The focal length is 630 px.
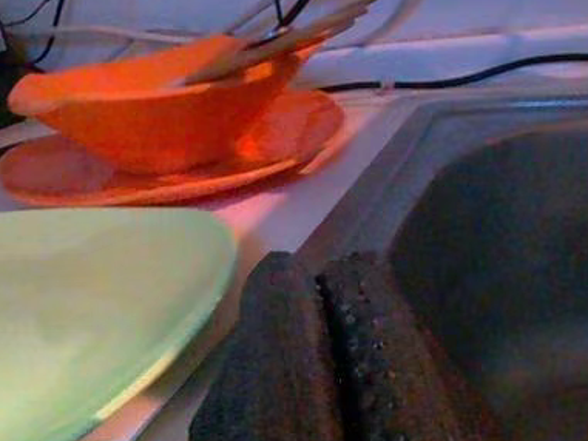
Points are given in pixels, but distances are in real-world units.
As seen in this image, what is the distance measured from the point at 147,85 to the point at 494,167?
0.242 m

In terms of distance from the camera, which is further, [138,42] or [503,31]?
[138,42]

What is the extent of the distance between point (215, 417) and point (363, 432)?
0.016m

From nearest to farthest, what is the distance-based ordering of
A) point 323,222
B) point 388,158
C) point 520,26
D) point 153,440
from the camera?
point 153,440 → point 323,222 → point 388,158 → point 520,26

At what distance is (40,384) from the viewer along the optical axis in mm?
179

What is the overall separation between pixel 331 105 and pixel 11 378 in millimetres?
278

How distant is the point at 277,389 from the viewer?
0.065 metres

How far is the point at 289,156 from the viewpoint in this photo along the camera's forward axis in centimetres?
35.3

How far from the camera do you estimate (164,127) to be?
1.056ft

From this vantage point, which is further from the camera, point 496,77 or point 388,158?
point 496,77

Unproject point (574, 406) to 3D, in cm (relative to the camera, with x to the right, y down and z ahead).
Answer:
(17.5, 11.6, 38.9)

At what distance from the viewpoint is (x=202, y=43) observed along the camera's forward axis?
0.458 metres

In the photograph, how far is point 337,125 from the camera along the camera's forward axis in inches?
15.19

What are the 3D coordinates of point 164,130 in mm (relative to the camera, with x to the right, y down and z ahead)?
(-68, -47, 324)

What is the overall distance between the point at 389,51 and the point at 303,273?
443 mm

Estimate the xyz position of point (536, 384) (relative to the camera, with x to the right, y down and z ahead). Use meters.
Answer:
(0.154, 0.105, 0.398)

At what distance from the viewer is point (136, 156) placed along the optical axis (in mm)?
342

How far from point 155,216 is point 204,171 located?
0.329 ft

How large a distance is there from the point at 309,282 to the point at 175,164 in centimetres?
28.0

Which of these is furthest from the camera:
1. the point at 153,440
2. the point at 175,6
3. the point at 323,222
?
the point at 175,6

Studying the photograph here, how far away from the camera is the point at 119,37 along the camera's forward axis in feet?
1.949

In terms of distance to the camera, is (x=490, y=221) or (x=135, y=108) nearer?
(x=135, y=108)

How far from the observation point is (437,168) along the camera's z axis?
13.66 inches
